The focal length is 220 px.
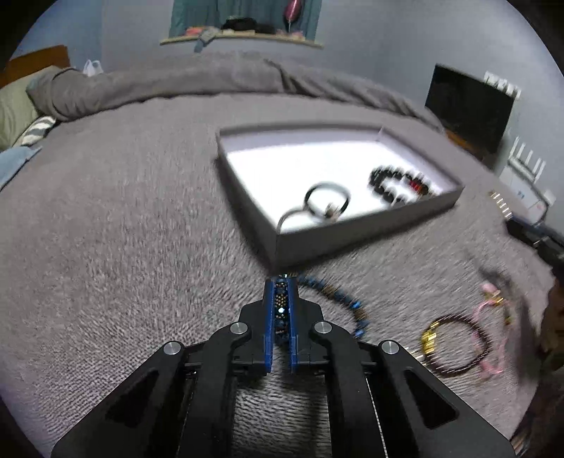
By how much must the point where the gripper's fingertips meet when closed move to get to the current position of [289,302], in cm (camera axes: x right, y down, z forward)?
(0.4, -0.3, -3.5)

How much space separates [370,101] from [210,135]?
0.639 metres

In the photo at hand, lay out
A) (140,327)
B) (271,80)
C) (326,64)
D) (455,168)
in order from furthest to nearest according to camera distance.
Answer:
(326,64)
(271,80)
(455,168)
(140,327)

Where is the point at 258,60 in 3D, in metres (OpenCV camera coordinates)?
(-0.087, -0.619, 0.597)

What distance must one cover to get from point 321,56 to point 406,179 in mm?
2313

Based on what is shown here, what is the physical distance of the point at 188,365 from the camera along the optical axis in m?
0.062

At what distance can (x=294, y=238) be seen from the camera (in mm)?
126

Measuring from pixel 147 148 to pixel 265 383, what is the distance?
0.335m

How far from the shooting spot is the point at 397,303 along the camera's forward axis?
0.425 feet

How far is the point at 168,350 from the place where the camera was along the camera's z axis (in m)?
0.063

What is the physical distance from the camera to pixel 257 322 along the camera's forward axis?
3.40 inches

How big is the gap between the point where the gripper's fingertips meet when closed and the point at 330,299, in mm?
31

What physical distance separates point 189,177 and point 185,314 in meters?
0.158

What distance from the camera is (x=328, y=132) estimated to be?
0.995ft

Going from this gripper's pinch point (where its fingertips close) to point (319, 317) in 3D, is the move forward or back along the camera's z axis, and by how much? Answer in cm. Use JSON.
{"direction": "back", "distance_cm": 4.3}

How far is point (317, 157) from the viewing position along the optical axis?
0.274m

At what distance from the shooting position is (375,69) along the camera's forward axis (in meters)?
1.822

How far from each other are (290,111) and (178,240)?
414mm

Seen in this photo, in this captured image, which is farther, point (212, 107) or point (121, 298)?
point (212, 107)

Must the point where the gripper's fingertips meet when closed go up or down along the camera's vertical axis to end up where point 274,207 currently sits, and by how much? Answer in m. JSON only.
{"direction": "up", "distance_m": 0.057}

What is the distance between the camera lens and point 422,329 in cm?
11.4

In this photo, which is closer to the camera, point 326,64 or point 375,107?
point 375,107

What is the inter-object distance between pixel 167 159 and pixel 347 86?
2.208ft

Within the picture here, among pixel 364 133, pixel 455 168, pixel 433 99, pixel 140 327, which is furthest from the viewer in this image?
pixel 433 99

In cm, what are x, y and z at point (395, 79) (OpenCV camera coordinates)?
(118.0, -159.8, 162.1)

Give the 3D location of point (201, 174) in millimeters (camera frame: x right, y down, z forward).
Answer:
(-90, -64, 224)
